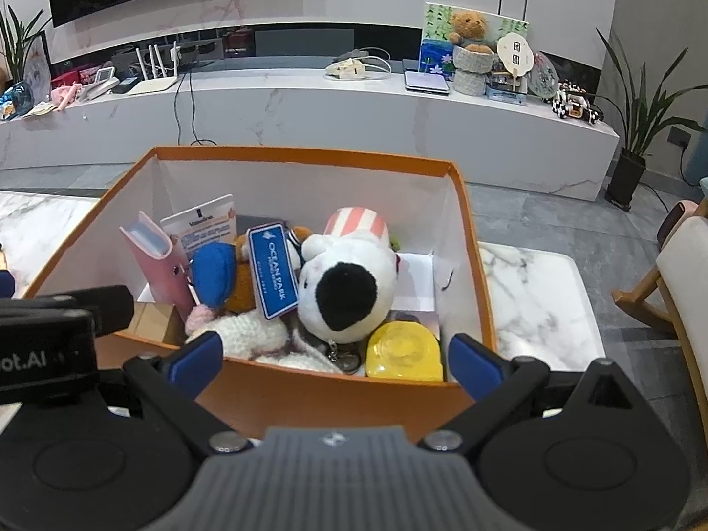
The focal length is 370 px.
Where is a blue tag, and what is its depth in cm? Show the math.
Location: (272, 269)
Opposite edges: (263, 226), (281, 314)
Size in the image = √((281 − 263)² + (314 − 226)²) = 90 px
True size ≈ 5.9 cm
Distance = focal length × true size ÷ size in the image = 370 × 5.9 ÷ 90 = 24.3 cm
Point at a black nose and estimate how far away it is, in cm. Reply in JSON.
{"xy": [342, 291], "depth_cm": 22.1}
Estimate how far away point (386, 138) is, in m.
1.19
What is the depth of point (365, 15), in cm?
112.4
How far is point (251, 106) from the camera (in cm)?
116.0
